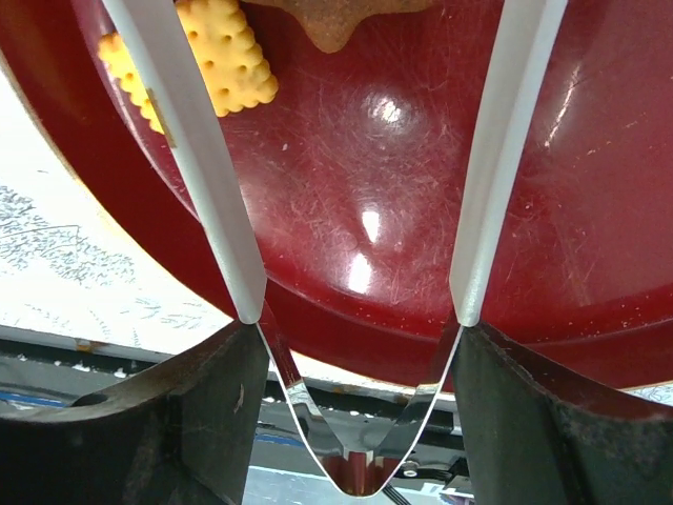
### I need the actual distance from the yellow biscuit @ (238, 58) to the dark red tray @ (647, 210), not the on-screen one. Answer in a sentence.
The distance from the yellow biscuit @ (238, 58) to the dark red tray @ (647, 210) is 14.9 centimeters.

### I need the actual distance from the brown biscuit @ (337, 21) to the spot at pixel (54, 285), not the on-screen one. Answer in a sentence.
The distance from the brown biscuit @ (337, 21) to the spot at pixel (54, 285) is 20.9 centimeters.

### I need the actual distance from the spot at pixel (446, 68) to the spot at pixel (242, 118), not the on-screen one. Answer in a sentence.
The distance from the spot at pixel (446, 68) to the spot at pixel (242, 118) is 6.8 centimeters.

### I need the actual distance from the spot at pixel (615, 257) to the spot at pixel (100, 29), not the on-screen one. Answer in a sentence.
The distance from the spot at pixel (615, 257) to the spot at pixel (100, 29) is 19.7 centimeters.

### I need the actual distance from the spot at pixel (224, 415) to the spot at pixel (631, 324), not the on-screen one. Answer in a sentence.
The distance from the spot at pixel (224, 415) to the spot at pixel (631, 324) is 18.9 centimeters.

### In this image, which is closer: the brown biscuit @ (337, 21) or the dark red tray @ (647, 210)? Answer in a sentence.
Out of the brown biscuit @ (337, 21) and the dark red tray @ (647, 210), closest to the camera is the brown biscuit.

